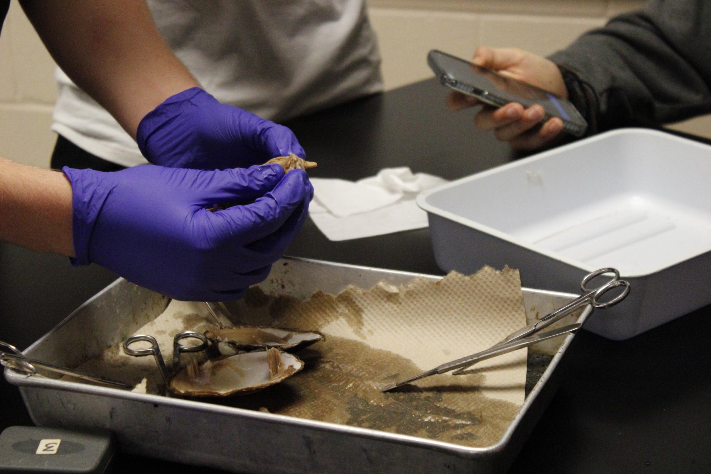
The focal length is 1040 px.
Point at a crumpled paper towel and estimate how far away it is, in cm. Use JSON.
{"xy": [370, 203], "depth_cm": 87.1}
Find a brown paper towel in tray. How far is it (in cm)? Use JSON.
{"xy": [380, 356], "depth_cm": 66.3}
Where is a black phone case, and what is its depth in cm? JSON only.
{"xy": [493, 96], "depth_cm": 87.4}
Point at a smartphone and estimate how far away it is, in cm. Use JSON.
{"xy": [502, 89], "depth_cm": 89.2}
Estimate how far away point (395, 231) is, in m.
0.829
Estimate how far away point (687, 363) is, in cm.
66.2
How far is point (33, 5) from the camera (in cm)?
77.1
